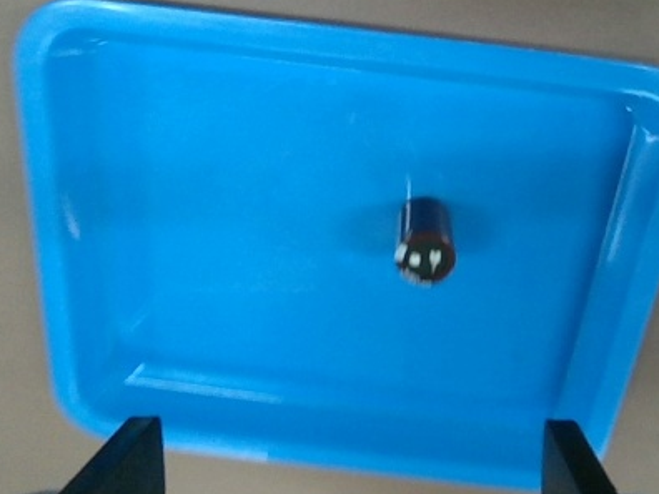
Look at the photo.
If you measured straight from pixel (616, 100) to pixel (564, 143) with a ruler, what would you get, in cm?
3.4 centimetres

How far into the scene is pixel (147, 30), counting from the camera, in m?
0.302 metres

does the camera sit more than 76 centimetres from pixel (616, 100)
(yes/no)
no

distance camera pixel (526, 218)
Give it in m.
0.348 metres

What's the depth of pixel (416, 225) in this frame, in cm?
32.0 centimetres

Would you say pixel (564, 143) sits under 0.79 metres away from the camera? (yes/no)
yes

